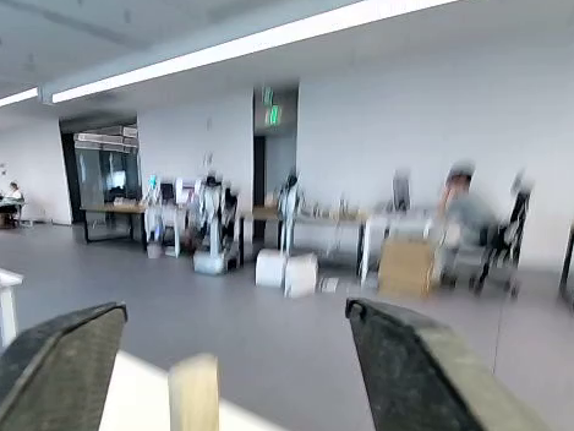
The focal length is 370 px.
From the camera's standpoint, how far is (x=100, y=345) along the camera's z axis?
7.7 cm

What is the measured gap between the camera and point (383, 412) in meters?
0.075

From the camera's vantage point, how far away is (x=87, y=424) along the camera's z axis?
0.068 metres

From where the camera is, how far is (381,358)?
0.255 feet

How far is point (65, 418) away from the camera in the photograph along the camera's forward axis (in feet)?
0.200

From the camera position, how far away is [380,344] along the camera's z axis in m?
0.079

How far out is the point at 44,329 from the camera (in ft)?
0.217
